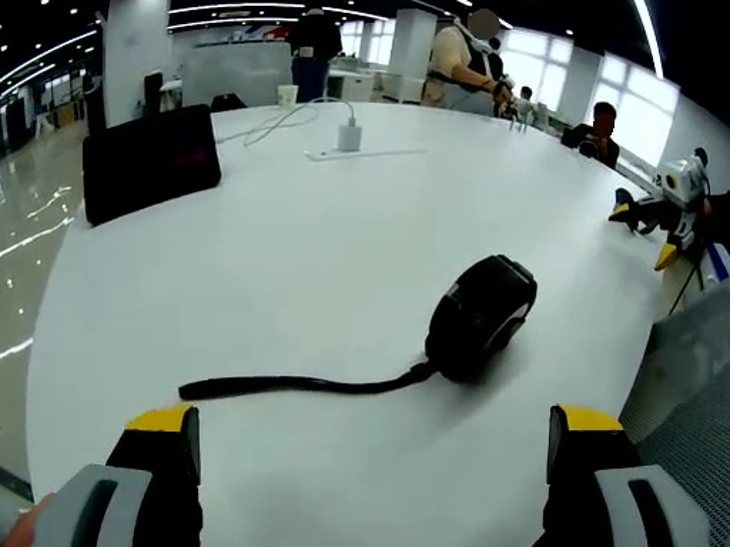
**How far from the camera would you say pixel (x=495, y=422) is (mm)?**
190mm

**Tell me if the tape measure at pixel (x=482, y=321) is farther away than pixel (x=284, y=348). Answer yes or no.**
no

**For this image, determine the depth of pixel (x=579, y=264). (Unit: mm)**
381mm

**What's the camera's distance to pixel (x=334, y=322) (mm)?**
248mm

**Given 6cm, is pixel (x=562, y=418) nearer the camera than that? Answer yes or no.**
no

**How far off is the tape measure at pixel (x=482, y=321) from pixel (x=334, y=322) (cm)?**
12cm

